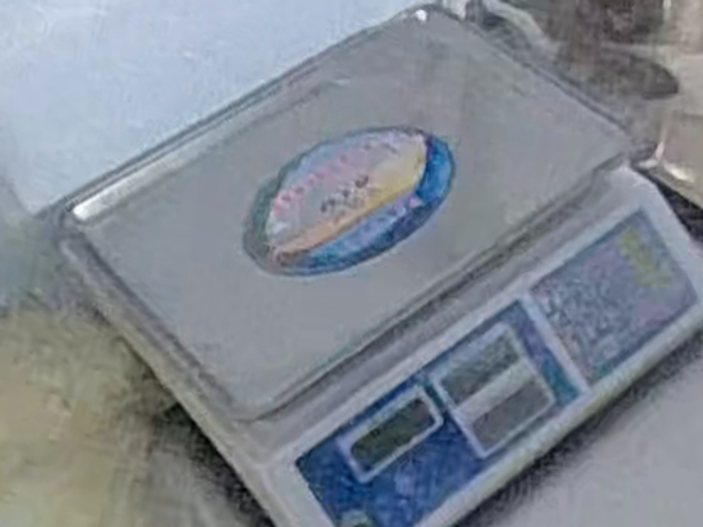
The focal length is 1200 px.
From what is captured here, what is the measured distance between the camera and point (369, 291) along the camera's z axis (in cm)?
76.1

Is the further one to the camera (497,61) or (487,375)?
(497,61)

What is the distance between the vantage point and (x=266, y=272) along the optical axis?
31.02 inches

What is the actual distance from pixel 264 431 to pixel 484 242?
18.7cm

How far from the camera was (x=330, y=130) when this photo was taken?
34.00 inches

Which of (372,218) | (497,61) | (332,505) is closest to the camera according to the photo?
(332,505)

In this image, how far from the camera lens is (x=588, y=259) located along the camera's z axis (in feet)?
2.588

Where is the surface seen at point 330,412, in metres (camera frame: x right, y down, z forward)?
(-0.012, 0.089, 0.727)

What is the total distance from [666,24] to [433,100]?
0.218 m

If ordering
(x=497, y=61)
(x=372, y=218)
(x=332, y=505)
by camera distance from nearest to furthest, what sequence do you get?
1. (x=332, y=505)
2. (x=372, y=218)
3. (x=497, y=61)

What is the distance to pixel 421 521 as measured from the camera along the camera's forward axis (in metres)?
0.732

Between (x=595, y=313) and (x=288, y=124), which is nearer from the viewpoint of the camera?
(x=595, y=313)

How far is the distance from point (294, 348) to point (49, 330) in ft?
0.653

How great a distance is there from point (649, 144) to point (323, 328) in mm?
324

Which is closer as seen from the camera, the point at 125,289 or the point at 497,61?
the point at 125,289

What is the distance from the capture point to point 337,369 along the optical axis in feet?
2.421

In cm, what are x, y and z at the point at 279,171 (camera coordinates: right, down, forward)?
(-4.9, -6.4, 83.7)

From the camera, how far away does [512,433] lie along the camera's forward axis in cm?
75.7

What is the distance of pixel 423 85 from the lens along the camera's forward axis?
884 millimetres

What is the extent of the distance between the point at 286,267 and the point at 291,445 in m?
0.130

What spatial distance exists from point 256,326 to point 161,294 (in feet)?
0.213

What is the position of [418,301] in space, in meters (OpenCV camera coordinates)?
(0.042, 0.024, 0.760)

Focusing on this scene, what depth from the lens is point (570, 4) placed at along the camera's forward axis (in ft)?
3.202
